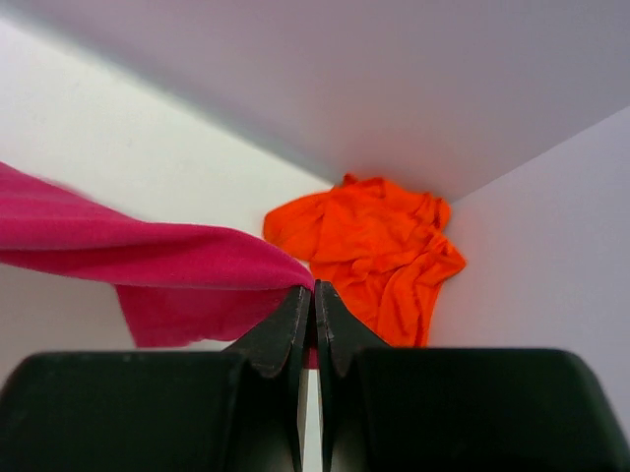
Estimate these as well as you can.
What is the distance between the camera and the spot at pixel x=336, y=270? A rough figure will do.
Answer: approx. 585 millimetres
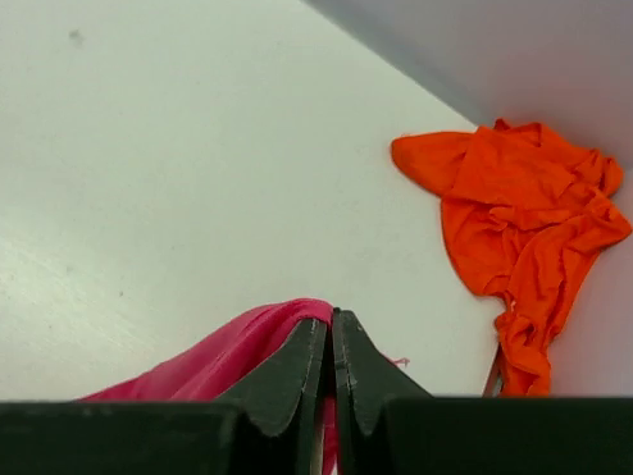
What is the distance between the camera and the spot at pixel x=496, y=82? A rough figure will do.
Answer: approx. 709 millimetres
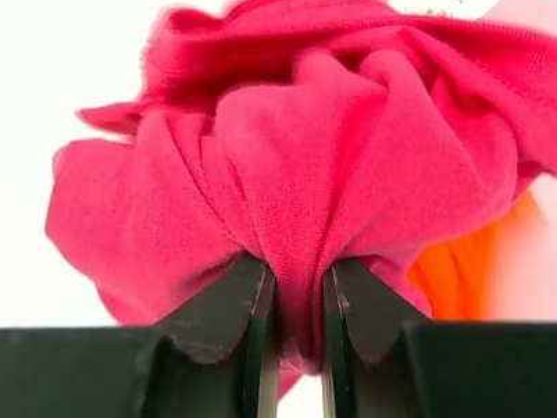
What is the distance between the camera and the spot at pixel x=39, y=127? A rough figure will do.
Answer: approx. 504 millimetres
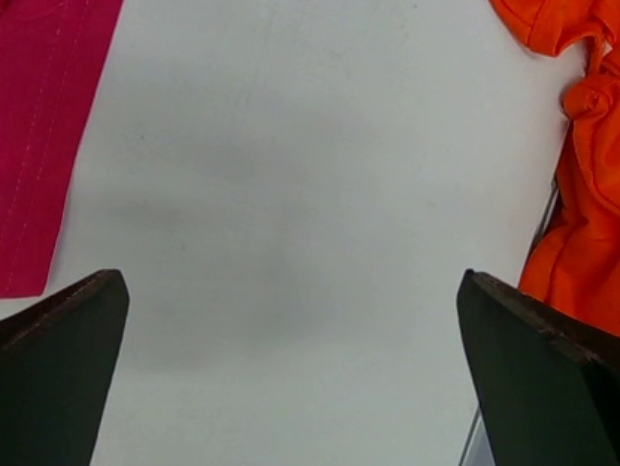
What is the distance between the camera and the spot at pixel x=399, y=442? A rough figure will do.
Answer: approx. 355 millimetres
